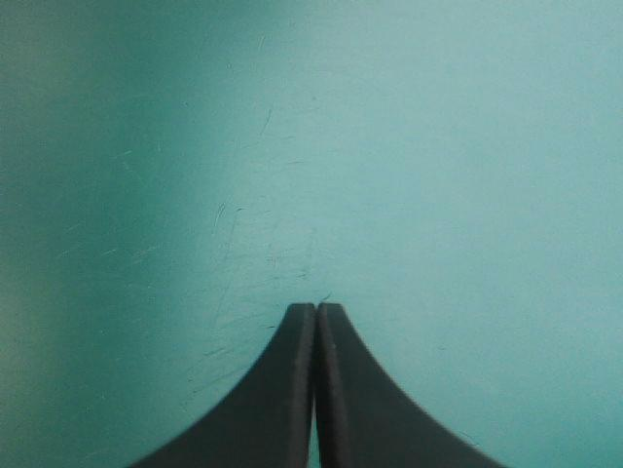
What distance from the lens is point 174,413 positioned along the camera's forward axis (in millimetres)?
331

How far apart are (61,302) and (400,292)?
0.24m

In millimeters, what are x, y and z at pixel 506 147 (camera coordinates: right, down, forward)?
(152, -49, 375)

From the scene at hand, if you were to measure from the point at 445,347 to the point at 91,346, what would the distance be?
0.25 meters

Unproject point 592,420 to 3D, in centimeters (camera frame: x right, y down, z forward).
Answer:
(19.2, 14.3, 33.0)

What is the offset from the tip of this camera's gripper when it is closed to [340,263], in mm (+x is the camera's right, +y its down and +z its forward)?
(21, 7, 232)

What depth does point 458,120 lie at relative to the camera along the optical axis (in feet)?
1.25

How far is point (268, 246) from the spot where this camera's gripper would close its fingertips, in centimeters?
23.7

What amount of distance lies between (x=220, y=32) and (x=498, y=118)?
9.20 inches

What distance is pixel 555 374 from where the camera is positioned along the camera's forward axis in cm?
33.8

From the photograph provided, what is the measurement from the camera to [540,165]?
1.222ft

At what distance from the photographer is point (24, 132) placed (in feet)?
1.23

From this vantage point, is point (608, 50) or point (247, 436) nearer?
point (247, 436)

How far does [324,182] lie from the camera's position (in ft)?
1.21

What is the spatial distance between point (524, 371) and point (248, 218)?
223 mm

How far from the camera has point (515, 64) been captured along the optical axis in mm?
391

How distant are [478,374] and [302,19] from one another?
0.999ft

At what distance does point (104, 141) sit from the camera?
1.223 ft

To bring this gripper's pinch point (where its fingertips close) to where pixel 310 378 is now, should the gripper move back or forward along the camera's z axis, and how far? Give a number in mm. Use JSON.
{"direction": "back", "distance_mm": 29}

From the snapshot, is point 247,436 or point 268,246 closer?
point 247,436

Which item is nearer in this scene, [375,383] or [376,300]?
[375,383]

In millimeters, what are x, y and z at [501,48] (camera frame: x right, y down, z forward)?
(155, -132, 394)

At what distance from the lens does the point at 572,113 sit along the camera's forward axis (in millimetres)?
382

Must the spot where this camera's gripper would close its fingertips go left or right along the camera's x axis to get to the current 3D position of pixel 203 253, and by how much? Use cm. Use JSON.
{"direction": "left", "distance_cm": 8.0}

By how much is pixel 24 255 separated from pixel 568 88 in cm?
43.4
